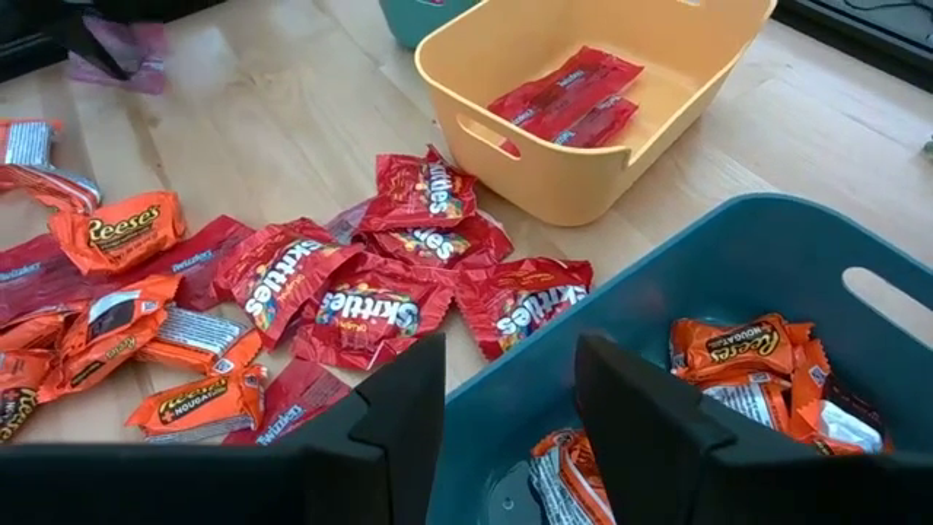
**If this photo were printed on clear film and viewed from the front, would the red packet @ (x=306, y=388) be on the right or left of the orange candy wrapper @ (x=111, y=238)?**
right

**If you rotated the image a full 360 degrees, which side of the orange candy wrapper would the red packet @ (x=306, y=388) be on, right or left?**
right

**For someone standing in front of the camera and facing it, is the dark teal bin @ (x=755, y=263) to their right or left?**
left

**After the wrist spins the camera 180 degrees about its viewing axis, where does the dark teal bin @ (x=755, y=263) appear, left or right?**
left

